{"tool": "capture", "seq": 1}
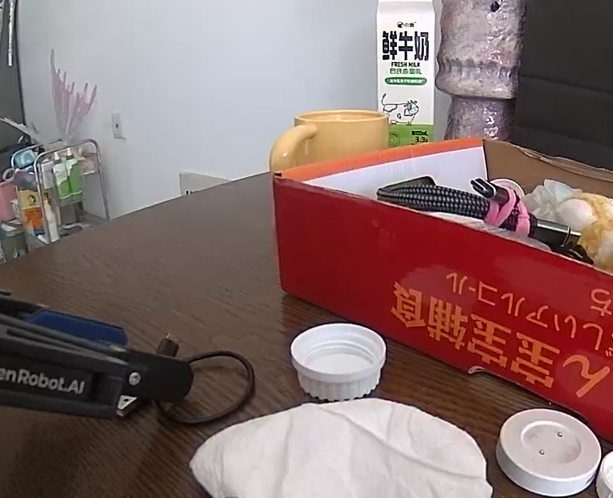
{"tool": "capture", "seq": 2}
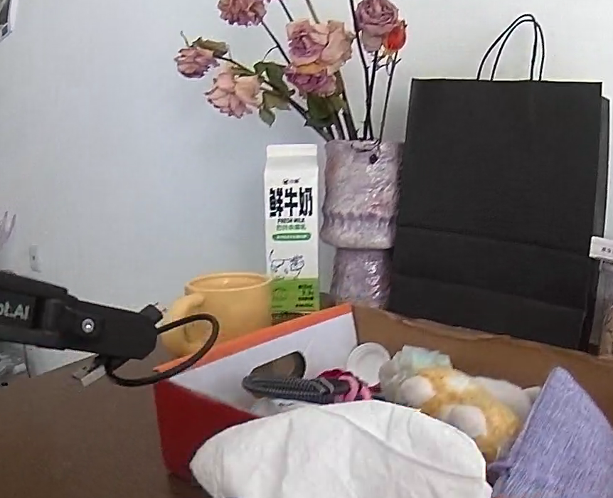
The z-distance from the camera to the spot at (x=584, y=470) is 22.3cm.
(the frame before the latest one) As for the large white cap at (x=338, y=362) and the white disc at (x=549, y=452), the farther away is the large white cap.
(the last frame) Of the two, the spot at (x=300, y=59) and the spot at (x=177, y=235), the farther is the spot at (x=177, y=235).
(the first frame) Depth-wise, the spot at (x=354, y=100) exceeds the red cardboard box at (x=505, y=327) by 72.7cm.
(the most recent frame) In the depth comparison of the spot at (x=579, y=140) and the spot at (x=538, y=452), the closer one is the spot at (x=538, y=452).
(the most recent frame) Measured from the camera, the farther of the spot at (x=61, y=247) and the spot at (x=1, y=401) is the spot at (x=61, y=247).
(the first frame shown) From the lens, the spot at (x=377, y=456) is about 14.2cm away.
